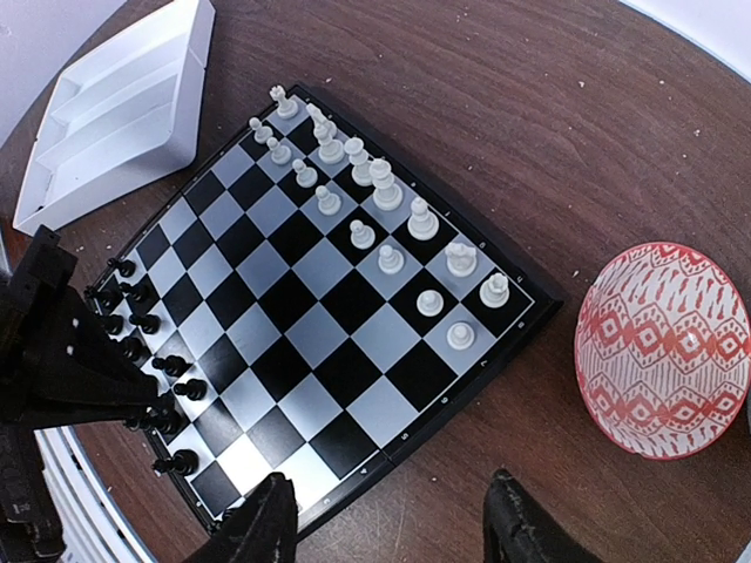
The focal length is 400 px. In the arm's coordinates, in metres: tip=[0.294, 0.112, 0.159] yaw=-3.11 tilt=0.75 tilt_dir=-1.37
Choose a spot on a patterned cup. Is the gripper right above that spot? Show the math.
Patterned cup: at (661, 348)
Where the gripper would land: (425, 445)
Offset right in the image: about 0.156 m
Offset up in the image: about 0.045 m
Image right, in the arm's axes = (cos(yaw), sin(yaw)) = (cos(-3.11), sin(-3.11)) = (-1.000, -0.032)
Image up, in the arm's axes = (-sin(yaw), cos(yaw)) = (0.032, -1.000)
Move = offset right * image right + offset up * image up = 0.156 * (-1.000, -0.032) + 0.045 * (0.032, -1.000) = (-0.155, -0.050) m
Goal = tip + move = (0.294, 0.112) + (-0.155, -0.050) = (0.139, 0.062) m
Distance to move = sqrt((-0.155)^2 + (-0.050)^2) = 0.163 m
Lined up (within 0.02 m)? 0.163 >= 0.02, so no
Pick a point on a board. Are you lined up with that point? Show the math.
Board: at (317, 354)
Where the gripper would land: (425, 445)
Offset right in the image: about -0.066 m
Offset up in the image: about 0.057 m
Image right, in the arm's axes = (cos(yaw), sin(yaw)) = (cos(-3.11), sin(-3.11)) = (-1.000, -0.032)
Image up, in the arm's axes = (-sin(yaw), cos(yaw)) = (0.032, -1.000)
Move = offset right * image right + offset up * image up = -0.066 * (-1.000, -0.032) + 0.057 * (0.032, -1.000) = (0.068, -0.055) m
Goal = tip + move = (0.294, 0.112) + (0.068, -0.055) = (0.362, 0.057) m
Distance to move = sqrt(0.068^2 + (-0.055)^2) = 0.087 m
Lined up (within 0.02 m)? 0.087 >= 0.02, so no
